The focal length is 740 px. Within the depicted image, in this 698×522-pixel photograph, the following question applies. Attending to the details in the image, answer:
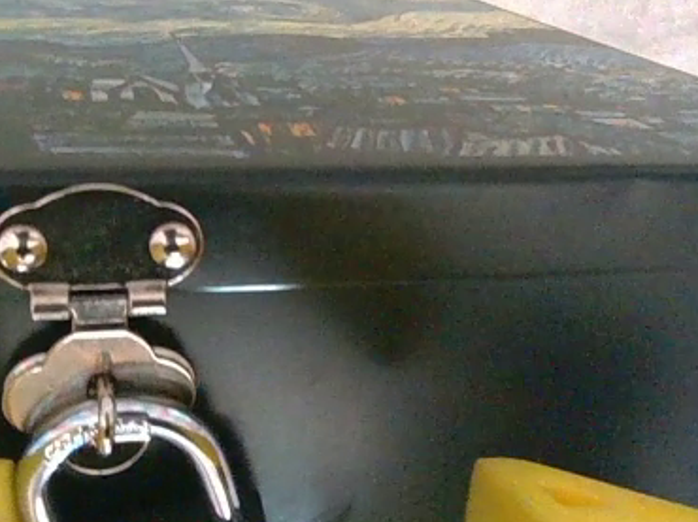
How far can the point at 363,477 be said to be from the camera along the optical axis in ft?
0.366

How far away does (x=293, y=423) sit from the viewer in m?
0.102

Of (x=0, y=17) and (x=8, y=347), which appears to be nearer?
(x=8, y=347)

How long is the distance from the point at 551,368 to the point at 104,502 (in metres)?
0.065

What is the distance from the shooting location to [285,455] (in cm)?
10.5

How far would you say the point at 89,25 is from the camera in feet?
0.461

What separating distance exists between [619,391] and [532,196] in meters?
0.041

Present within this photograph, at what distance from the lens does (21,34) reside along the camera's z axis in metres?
0.127

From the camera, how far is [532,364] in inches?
4.40

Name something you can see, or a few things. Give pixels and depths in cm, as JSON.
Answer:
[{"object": "black box", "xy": [498, 308], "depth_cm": 10.5}, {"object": "hasp", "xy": [97, 247], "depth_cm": 7.8}]

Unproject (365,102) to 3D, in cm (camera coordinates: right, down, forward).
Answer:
(0.2, -2.4, 11.3)

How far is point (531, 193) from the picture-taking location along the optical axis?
3.81 inches

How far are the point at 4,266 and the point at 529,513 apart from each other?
0.197 ft

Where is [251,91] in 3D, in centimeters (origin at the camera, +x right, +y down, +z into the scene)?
(-1.5, -2.6, 11.1)

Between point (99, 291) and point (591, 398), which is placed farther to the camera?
point (591, 398)

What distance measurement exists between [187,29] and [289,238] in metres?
0.079

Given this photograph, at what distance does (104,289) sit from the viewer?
8.1 cm

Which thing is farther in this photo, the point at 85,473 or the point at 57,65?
the point at 57,65
